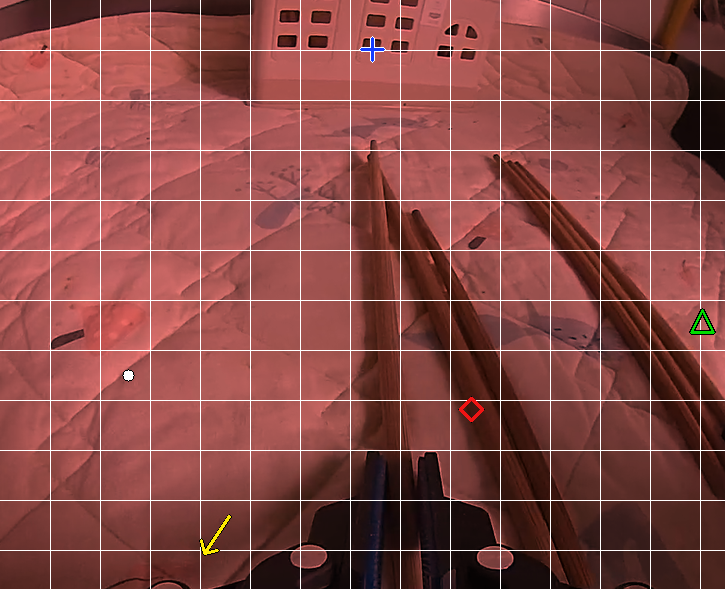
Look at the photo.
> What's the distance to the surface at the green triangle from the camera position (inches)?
approx. 8in
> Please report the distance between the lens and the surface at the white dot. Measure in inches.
approx. 5in
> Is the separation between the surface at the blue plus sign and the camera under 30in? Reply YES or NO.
YES
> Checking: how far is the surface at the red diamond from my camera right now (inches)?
approx. 6in
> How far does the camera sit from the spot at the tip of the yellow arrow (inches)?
approx. 4in
